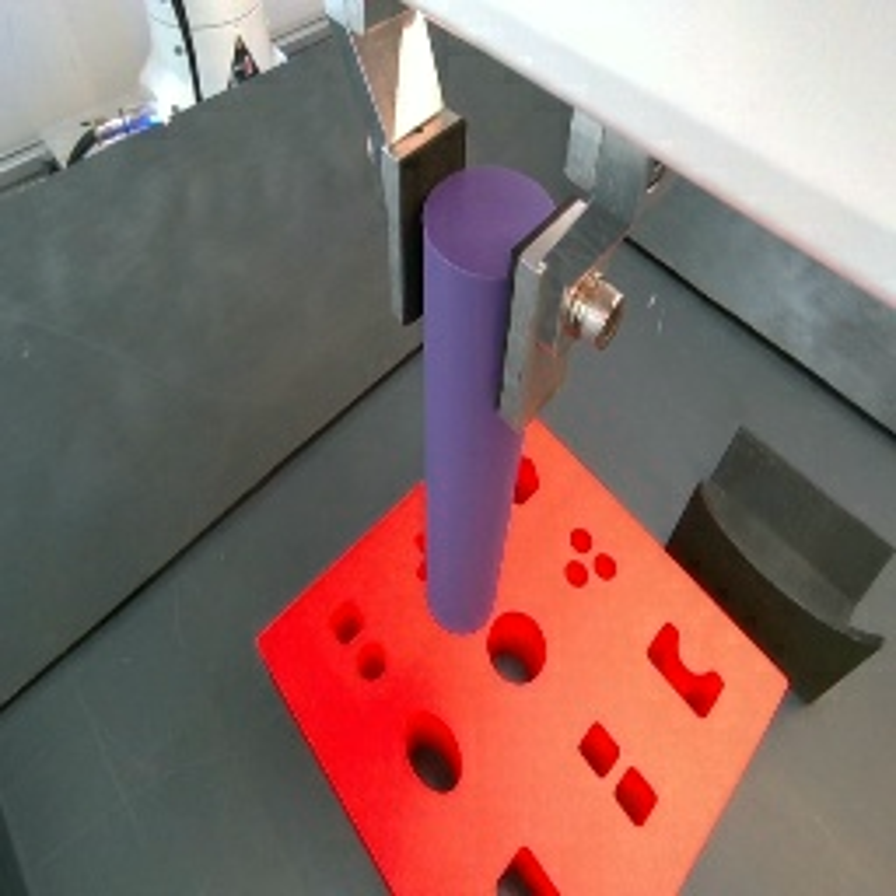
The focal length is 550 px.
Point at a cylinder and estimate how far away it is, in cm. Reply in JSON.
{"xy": [474, 222], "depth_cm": 13.8}
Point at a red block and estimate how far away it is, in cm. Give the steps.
Pixel: (603, 715)
Opposite edges: (372, 853), (675, 567)
Span in pixels = sqrt((675 - 372)^2 + (853 - 567)^2) = 417 px
Physical span: about 22.8 cm
Distance from the camera = focal length * physical span / span in pixels = 550 * 22.8 / 417 = 30.1 cm
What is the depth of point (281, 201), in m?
0.44
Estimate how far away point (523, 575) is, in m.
0.36
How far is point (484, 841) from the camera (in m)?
0.28
